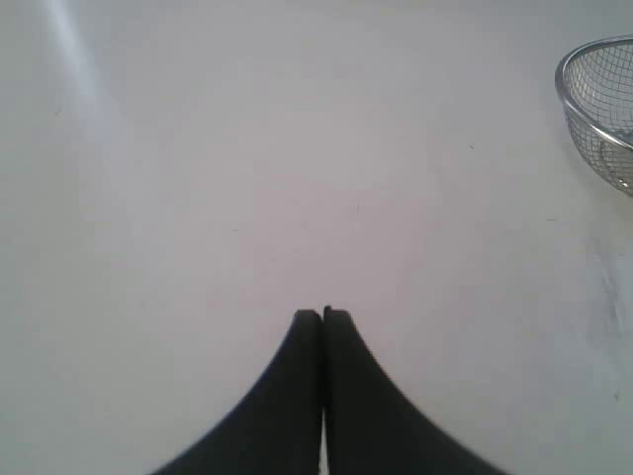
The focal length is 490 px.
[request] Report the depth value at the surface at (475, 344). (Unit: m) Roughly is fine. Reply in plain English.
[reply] Seen from the camera, the surface at (475, 344) lies at a depth of 0.26 m.
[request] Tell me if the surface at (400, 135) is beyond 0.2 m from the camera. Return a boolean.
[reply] True
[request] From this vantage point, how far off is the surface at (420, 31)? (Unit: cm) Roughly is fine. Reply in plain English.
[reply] The surface at (420, 31) lies at roughly 59 cm from the camera.
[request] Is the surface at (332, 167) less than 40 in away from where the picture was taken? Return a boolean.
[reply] True
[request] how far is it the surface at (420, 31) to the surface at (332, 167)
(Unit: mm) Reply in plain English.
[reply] A straight line from the surface at (420, 31) to the surface at (332, 167) would be 298 mm long.
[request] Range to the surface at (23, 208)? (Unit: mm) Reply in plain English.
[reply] The camera is separated from the surface at (23, 208) by 336 mm.
